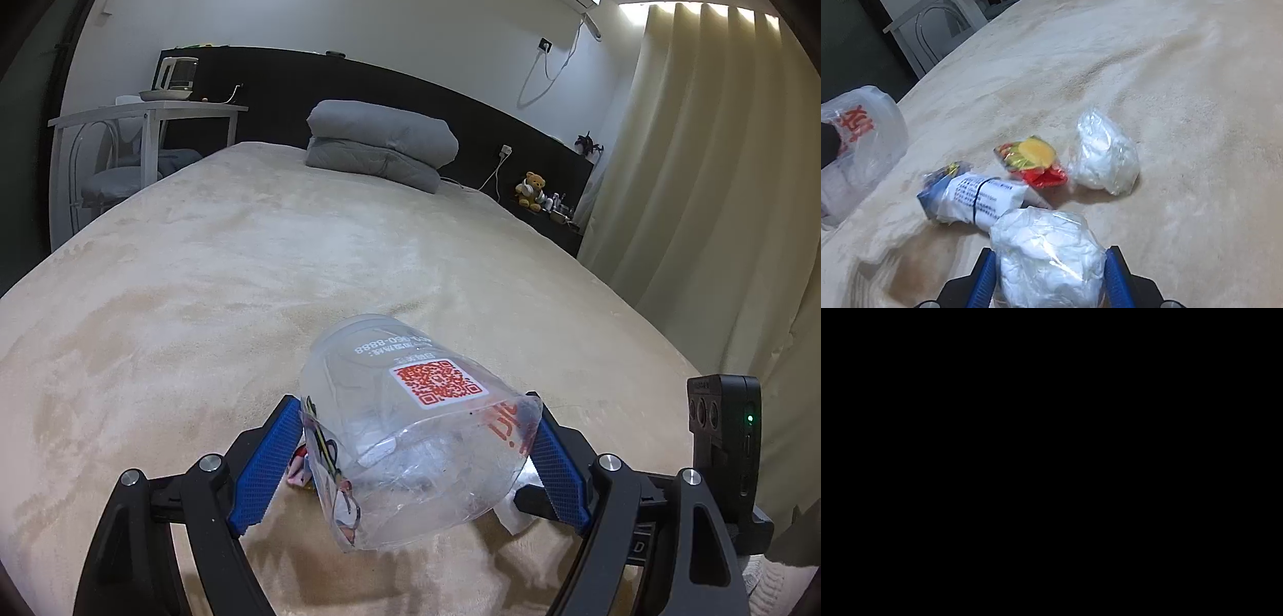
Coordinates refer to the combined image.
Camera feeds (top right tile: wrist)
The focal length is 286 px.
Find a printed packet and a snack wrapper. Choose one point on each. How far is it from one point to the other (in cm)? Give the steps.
Printed packet: at (977, 197), depth ~ 19.2 cm
Snack wrapper: at (1031, 160), depth ~ 19.8 cm
Gap in the image plane ~ 4.5 cm
Depth gap = 19.8 - 19.2 = 0.6 cm
Distance = sqrt(gap in the image plane**2 + depth gap**2) = sqrt(4.5**2 + 0.6**2) = 4.5 cm
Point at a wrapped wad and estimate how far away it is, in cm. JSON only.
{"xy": [1048, 265], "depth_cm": 10.5}
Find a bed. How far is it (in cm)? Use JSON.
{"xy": [1237, 109], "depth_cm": 18.1}
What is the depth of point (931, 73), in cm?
65.7
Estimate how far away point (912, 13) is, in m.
1.003
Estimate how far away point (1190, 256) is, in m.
0.136
